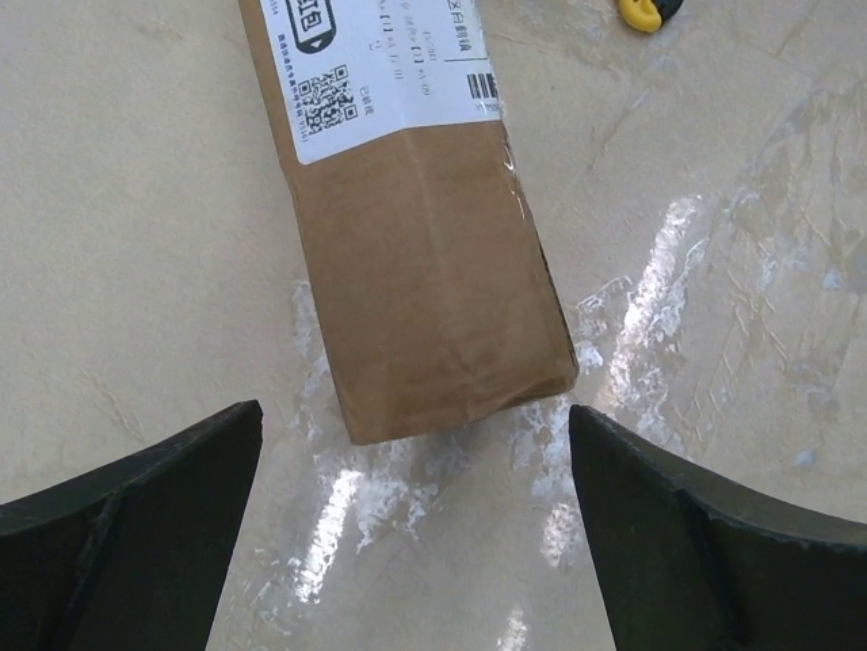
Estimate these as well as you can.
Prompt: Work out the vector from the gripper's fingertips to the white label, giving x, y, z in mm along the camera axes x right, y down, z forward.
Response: (-13, -99, 1)

